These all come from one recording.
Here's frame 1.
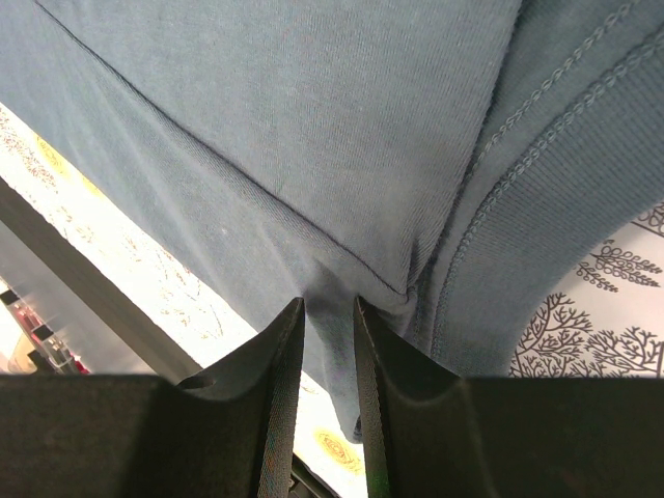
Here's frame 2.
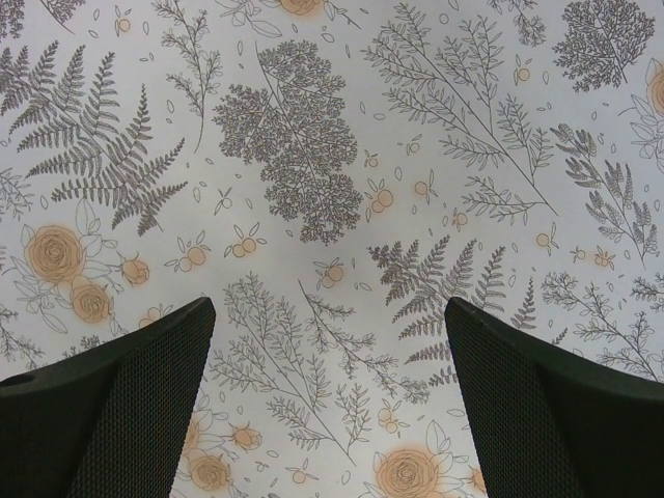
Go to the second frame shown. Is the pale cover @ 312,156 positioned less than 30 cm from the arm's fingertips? yes
